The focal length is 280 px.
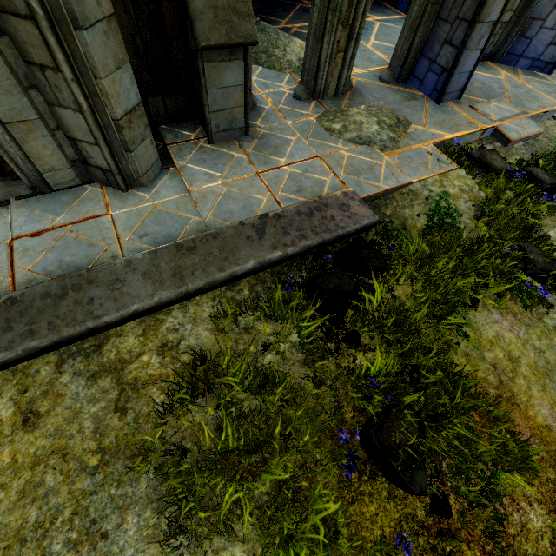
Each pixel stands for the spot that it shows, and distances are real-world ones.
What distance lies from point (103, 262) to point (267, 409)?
248 centimetres

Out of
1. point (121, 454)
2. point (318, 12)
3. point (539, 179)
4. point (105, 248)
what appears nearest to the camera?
point (121, 454)

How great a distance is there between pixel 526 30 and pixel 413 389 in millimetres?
9410

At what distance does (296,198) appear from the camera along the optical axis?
13.2 ft

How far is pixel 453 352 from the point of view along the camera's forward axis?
325 centimetres

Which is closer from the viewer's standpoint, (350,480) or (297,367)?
(350,480)

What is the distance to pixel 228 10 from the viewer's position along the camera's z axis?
3.23 m

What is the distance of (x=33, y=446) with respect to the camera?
232 cm

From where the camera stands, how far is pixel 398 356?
8.95ft

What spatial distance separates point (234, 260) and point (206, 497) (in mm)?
2205

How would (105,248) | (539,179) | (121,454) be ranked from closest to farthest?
(121,454), (105,248), (539,179)

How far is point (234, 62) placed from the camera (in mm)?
3746

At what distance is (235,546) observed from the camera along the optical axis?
6.40ft

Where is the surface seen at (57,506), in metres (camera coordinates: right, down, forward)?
(-1.64, 1.70, 2.07)

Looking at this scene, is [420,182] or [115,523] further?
[420,182]

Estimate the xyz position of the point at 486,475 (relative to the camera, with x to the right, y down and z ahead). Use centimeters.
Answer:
(195, 185, 260)

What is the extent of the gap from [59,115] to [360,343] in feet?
13.8

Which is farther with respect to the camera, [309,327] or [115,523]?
[309,327]

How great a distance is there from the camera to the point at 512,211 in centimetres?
420

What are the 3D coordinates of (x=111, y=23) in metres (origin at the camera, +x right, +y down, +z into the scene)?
(-1.62, -2.48, 2.71)

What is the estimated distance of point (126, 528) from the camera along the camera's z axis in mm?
1993

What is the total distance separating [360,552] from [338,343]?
1.62 meters

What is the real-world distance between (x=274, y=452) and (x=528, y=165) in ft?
21.4
